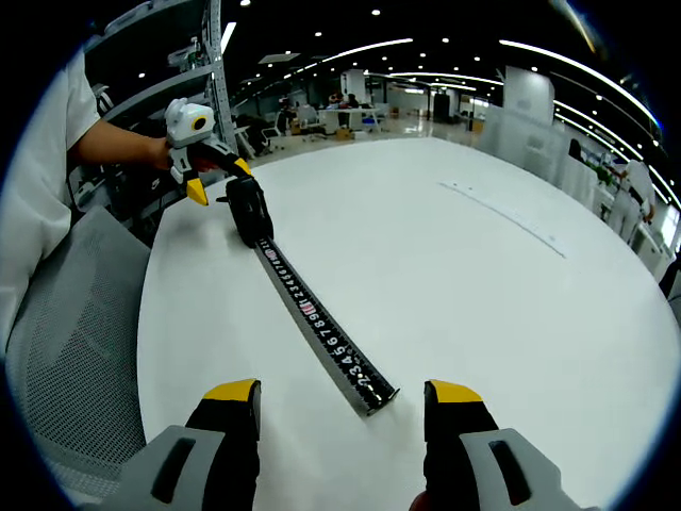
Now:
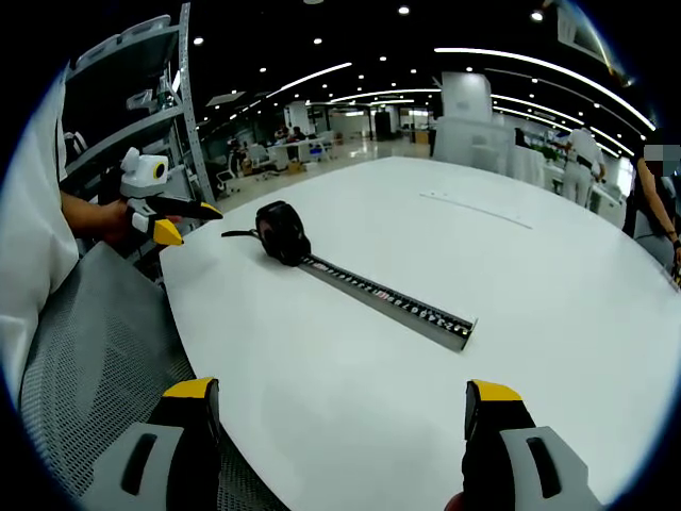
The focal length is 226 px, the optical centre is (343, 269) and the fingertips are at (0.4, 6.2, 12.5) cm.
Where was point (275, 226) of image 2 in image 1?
[234, 202]
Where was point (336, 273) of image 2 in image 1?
[281, 266]
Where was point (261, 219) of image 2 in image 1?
[229, 192]
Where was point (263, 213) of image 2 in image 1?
[230, 186]
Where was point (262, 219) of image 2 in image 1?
[229, 192]
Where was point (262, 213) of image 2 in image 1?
[230, 186]
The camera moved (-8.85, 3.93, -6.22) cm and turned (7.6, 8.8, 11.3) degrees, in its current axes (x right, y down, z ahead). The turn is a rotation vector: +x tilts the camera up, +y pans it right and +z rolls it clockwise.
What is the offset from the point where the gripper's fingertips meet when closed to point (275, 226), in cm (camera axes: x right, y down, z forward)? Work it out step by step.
Match in image 1: (234, 202)
Lens distortion: too large to triangulate
Estimated depth ≈ 30.2 cm
Right of the camera ≈ -9.6 cm
Down from the camera ≈ -6.1 cm
Offset = (right, down, depth) - fingertips = (-9.6, -6.1, 30.2) - (0.4, 6.2, 12.5) = (-10.0, -12.3, 17.7) cm
If I closed now, would that point be between the fingertips? no
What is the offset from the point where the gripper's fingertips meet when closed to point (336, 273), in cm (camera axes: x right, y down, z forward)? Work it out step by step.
Match in image 1: (281, 266)
Lens distortion: small
Without the rotation = (281, 266) rotated by (-7.6, -8.8, -11.3) degrees = (245, 313)
Parallax in x = 245 - 336 = -91 px
Pixels from centre = 245 - 343 = -98 px
Depth = (focal length * move right - pixels from centre * move ahead) / parallax = (226 * (-8.85) - (-98) * (-6.22)) / (-91) = (-2000.1 - 609.56) / (-91) = -2609.66 / (-91) = 28.7 cm
Right of the camera = (x - centre x) * depth / focal length = (336 - 343) * 28.7 / 226 = -0.9 cm
Down from the camera = (y - centre y) * depth / focal length = (273 - 269) * 28.7 / 226 = 0.5 cm
Offset = (right, down, depth) - fingertips = (-0.9, 0.5, 28.7) - (0.4, 6.2, 12.5) = (-1.3, -5.7, 16.2) cm
If I closed now, would that point be between the fingertips? no
